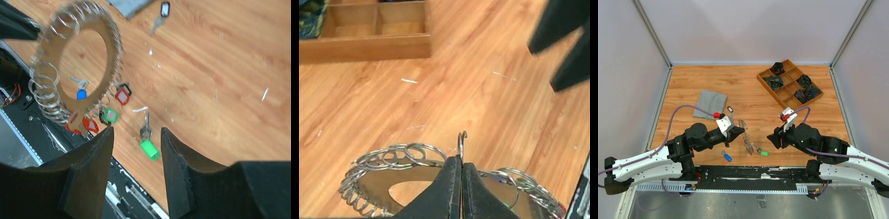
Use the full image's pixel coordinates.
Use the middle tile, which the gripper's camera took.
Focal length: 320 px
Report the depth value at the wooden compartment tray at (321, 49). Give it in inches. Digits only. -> 20.4
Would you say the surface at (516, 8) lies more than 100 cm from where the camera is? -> no
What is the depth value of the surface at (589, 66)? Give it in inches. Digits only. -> 7.8
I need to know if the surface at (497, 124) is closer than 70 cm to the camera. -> yes
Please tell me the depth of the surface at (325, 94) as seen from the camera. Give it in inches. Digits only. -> 19.9
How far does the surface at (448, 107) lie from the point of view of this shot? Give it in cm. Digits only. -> 48.4
